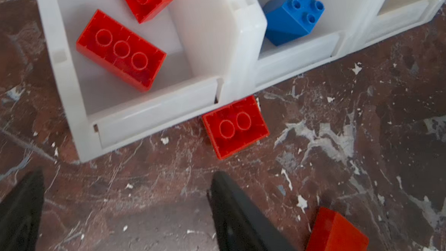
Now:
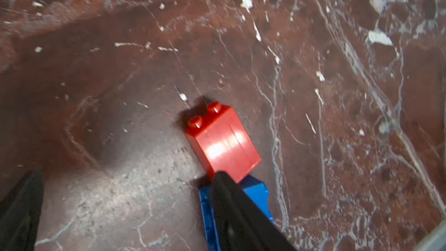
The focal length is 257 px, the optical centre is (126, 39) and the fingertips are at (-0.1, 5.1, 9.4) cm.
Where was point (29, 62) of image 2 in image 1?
[117, 240]
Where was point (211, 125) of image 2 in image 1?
out of view
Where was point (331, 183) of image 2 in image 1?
out of view
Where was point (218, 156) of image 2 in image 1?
out of view
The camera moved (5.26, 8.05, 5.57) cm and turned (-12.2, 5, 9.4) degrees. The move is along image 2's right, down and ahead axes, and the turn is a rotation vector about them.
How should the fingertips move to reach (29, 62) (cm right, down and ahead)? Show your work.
Same point in image 1: (117, 240)
Lens distortion: small, but non-square pixels can throw off triangulation
Depth by eye ≈ 15.3 cm
Right of the camera = (x − centre x) × depth ÷ focal length = (29 − 126) × 15.3 ÷ 257 = -5.8 cm
Down from the camera = (y − centre y) × depth ÷ focal length = (62 − 39) × 15.3 ÷ 257 = 1.4 cm
From the fingertips = (right, down, depth) − fingertips = (-5.8, 1.4, 15.3) − (-0.1, 5.1, 9.4) = (-5.7, -3.7, 5.9) cm
Between the fingers? no
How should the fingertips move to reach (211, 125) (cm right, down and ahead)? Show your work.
Same point in image 1: out of view, so can't triangulate
Depth by eye ≈ 15.9 cm
Right of the camera ≈ 5.2 cm
Down from the camera ≈ 5.0 cm
From the fingertips = (right, down, depth) − fingertips = (5.2, 5.0, 15.9) − (-0.1, 5.1, 9.4) = (5.3, -0.1, 6.5) cm
Between the fingers? no
